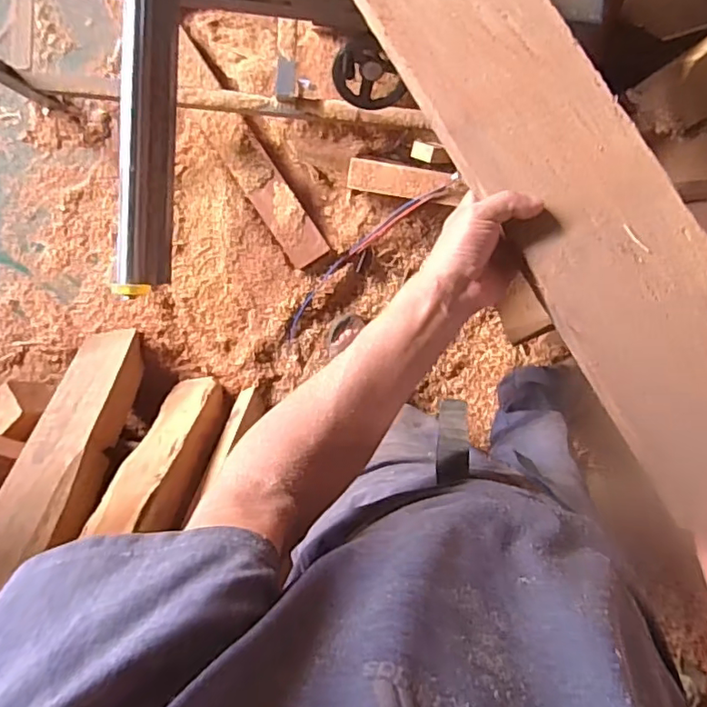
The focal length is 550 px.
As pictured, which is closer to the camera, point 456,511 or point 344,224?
point 456,511

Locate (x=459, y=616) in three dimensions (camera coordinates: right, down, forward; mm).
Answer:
(60, 141, 307)

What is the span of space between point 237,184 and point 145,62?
61.4 cm

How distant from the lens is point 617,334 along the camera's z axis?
1.487ft

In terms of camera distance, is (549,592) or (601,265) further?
(601,265)

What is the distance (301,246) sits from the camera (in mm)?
1282

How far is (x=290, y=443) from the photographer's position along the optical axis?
404mm

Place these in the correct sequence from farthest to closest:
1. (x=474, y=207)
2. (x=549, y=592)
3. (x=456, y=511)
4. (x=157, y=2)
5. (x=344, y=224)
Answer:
(x=344, y=224), (x=157, y=2), (x=474, y=207), (x=456, y=511), (x=549, y=592)

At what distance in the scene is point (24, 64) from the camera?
1.164m

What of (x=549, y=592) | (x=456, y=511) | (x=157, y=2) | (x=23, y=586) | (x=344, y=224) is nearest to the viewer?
(x=23, y=586)

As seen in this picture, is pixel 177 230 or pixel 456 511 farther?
pixel 177 230

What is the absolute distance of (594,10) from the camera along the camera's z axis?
0.572 meters

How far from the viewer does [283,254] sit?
4.246ft

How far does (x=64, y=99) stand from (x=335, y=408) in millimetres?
1204

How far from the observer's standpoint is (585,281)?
1.500 feet

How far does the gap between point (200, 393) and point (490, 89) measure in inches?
37.75

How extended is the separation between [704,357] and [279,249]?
39.31 inches

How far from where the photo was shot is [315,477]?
414mm

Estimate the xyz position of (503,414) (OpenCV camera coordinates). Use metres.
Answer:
(0.297, 0.113, 1.056)

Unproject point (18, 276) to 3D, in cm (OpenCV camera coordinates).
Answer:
(-74.4, -18.4, 132.4)

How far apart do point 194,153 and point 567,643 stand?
4.077ft

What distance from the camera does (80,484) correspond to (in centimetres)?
99.8

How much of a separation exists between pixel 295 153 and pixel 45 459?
0.788 meters
